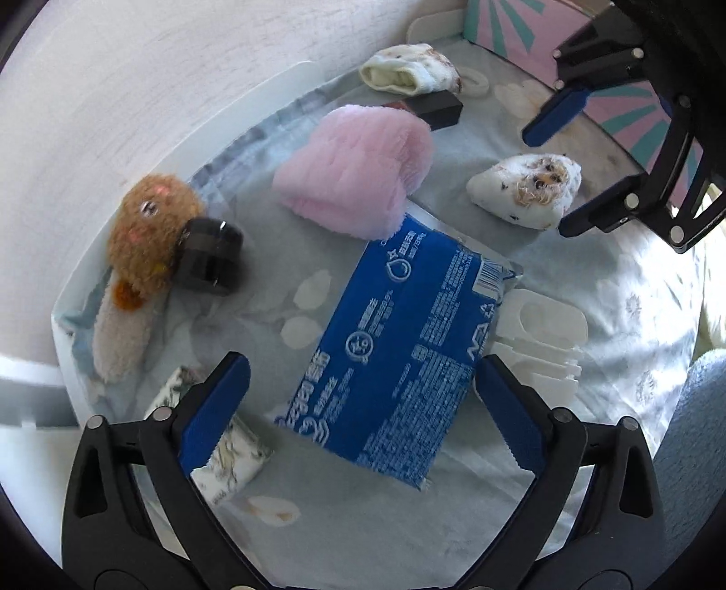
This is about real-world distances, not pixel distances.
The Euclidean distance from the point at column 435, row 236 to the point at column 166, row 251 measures 6 inches.
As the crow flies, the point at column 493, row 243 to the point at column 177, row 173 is 8 inches.
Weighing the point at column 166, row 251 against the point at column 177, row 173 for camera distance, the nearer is the point at column 166, row 251.
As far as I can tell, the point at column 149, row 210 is 5 inches from the camera.
